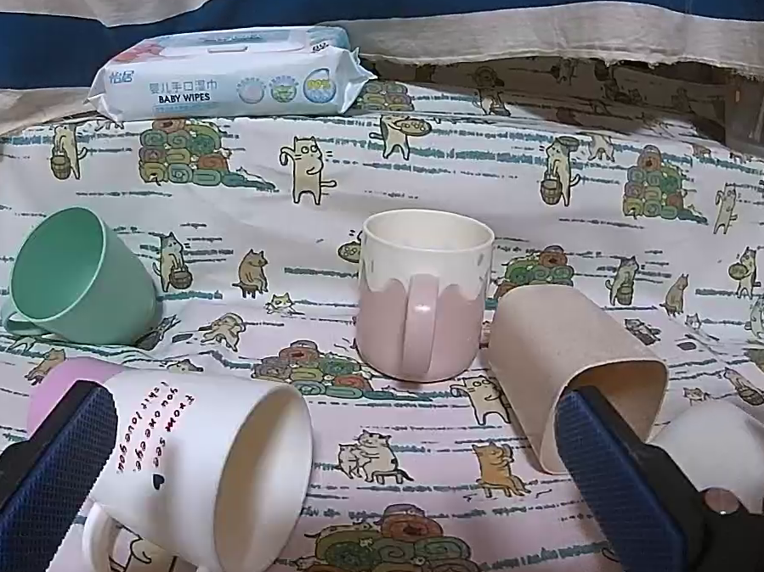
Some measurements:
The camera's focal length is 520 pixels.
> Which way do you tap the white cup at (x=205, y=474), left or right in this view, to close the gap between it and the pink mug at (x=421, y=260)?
right
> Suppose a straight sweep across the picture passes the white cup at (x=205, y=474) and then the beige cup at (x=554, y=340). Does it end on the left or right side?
right
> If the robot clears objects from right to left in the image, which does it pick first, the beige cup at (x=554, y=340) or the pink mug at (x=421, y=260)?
the beige cup
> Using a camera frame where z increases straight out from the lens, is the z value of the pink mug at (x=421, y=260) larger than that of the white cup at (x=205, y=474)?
yes
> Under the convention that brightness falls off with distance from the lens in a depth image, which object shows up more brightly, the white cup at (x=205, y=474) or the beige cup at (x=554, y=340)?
the white cup
